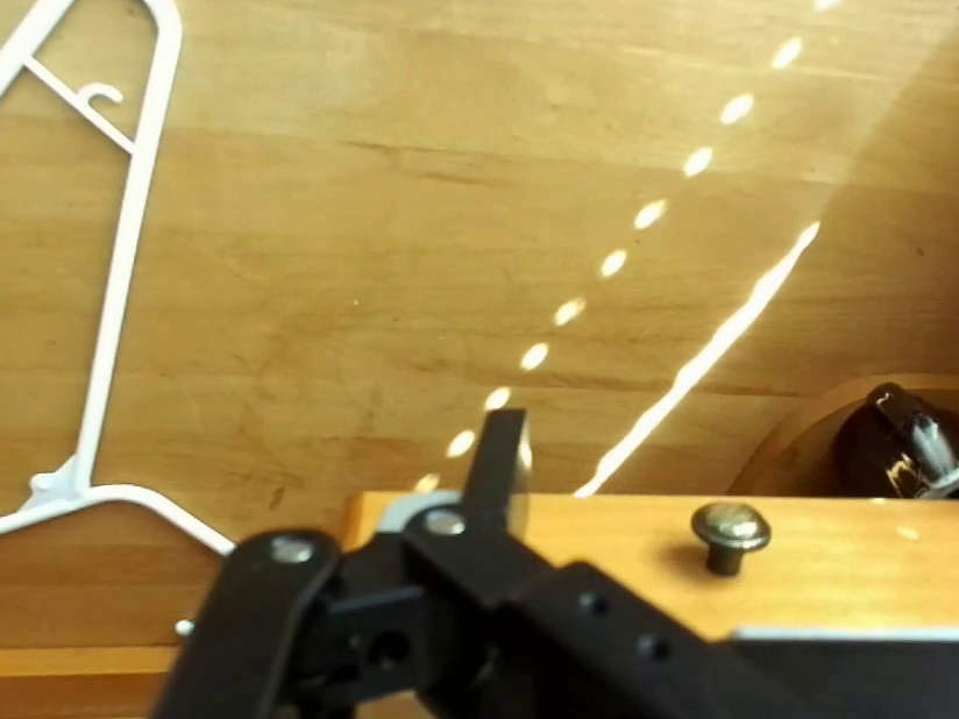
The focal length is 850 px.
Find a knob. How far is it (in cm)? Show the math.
Location: (730, 526)
Edges: (701, 507), (746, 554)
Apparent span = √((746 − 701)² + (554 − 507)²) = 65 px
True span ≈ 1.7 cm
Depth = focal length × true span / apparent span = 850 × 1.7 / 65 = 22.2 cm
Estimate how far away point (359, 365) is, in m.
0.402
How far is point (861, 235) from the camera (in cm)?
40.9
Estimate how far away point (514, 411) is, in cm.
15.0
